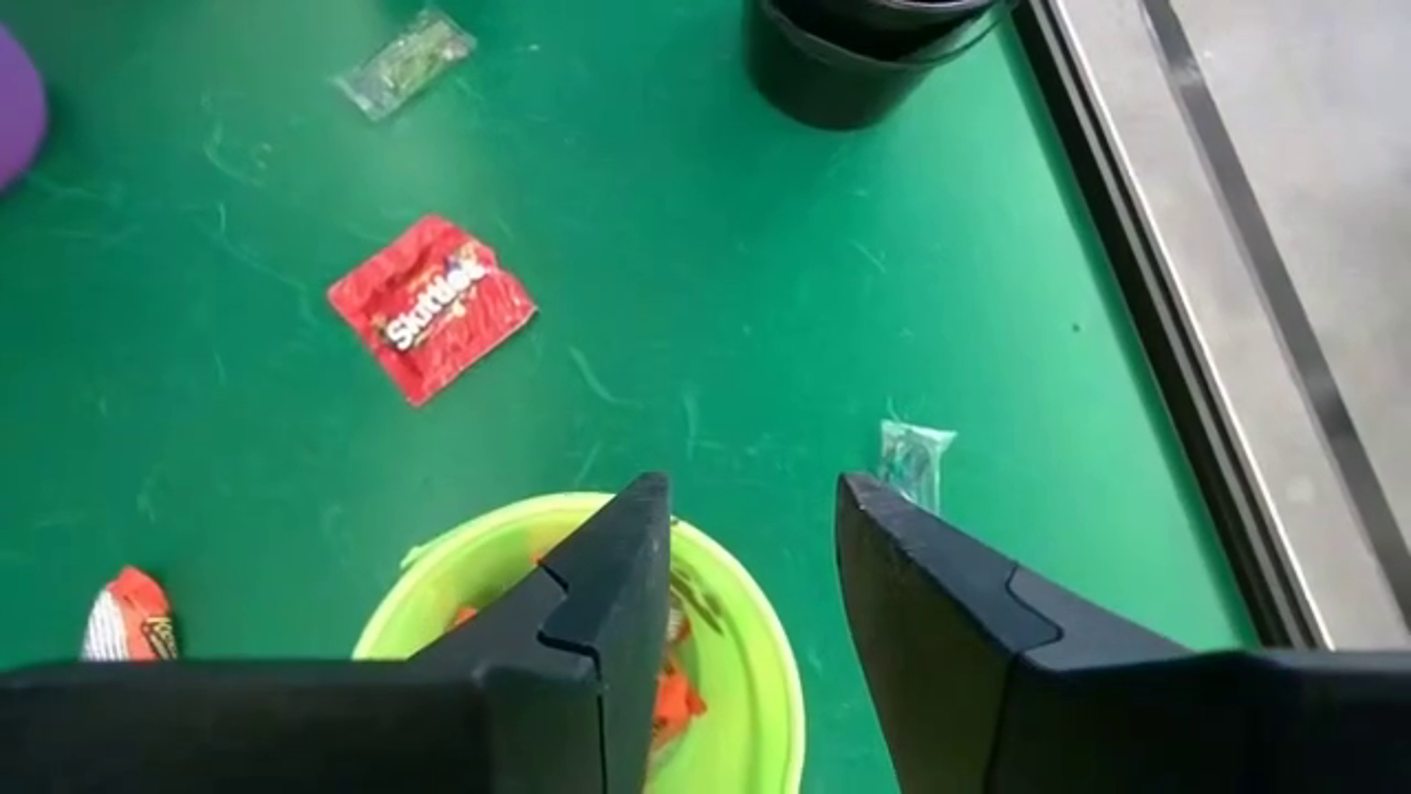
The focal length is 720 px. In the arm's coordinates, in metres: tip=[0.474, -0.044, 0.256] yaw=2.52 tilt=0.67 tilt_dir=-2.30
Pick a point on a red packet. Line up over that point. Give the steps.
Red packet: pixel (428, 298)
Spot straight below the gripper: (691, 575)
Offset right in the picture: about -0.129 m
Offset up in the picture: about 0.137 m
Picture right, in the arm's axes = (cos(yaw), sin(yaw)) = (cos(2.52), sin(2.52)) = (-0.813, 0.582)
Picture up, in the arm's axes = (-sin(yaw), cos(yaw)) = (-0.582, -0.813)
Move = offset right * picture right + offset up * picture up = -0.129 * (-0.813, 0.582) + 0.137 * (-0.582, -0.813) = (0.025, -0.186) m
Goal = tip + move = (0.474, -0.044) + (0.025, -0.186) = (0.499, -0.230) m
Length of the move = sqrt(0.025^2 + (-0.186)^2) = 0.188 m
Lined up to begin with (within 0.02 m)? 0.188 >= 0.02, so no
